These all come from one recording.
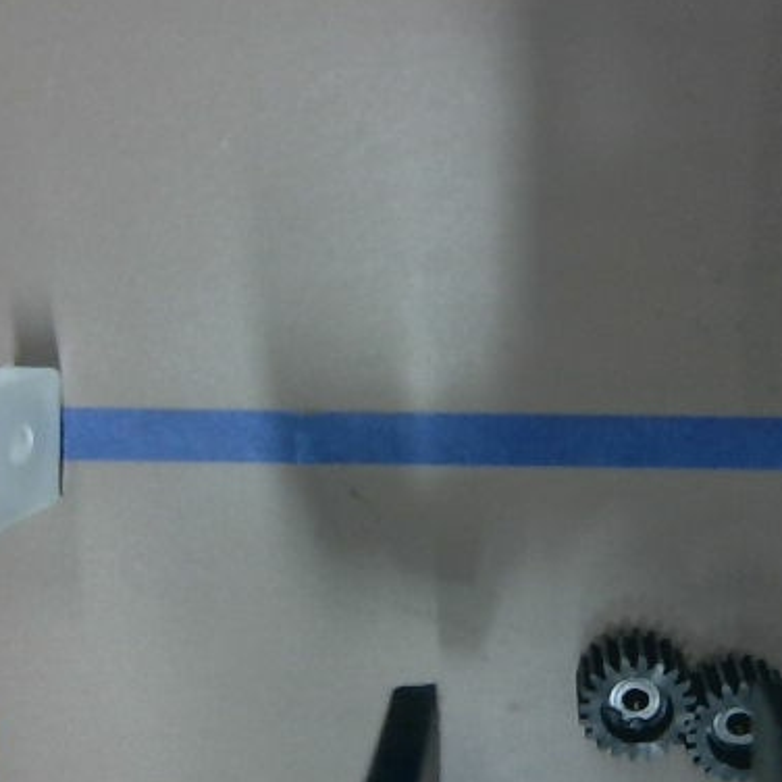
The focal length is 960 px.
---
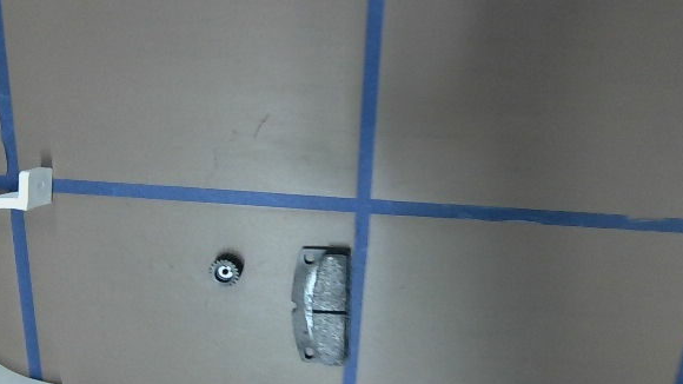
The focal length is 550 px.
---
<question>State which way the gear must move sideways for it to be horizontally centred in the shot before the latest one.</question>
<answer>Left</answer>
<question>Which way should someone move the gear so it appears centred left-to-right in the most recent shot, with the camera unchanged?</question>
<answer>Right</answer>
